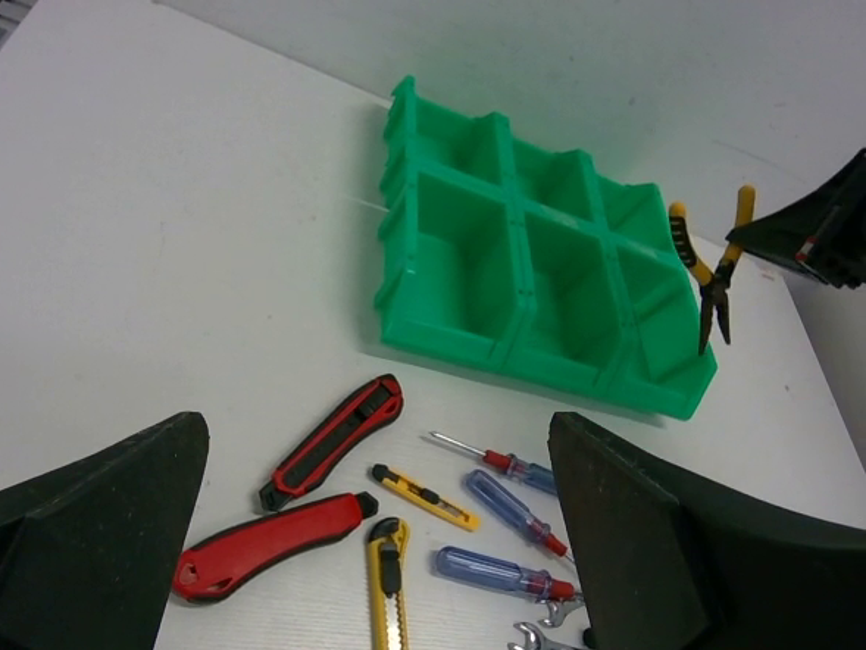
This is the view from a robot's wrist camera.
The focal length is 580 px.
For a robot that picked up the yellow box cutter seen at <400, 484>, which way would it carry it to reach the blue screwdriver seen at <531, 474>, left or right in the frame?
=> Right.
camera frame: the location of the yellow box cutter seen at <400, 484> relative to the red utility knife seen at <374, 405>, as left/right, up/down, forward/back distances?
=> 2.1 cm to the right, 6.2 cm down, 1.2 cm back.
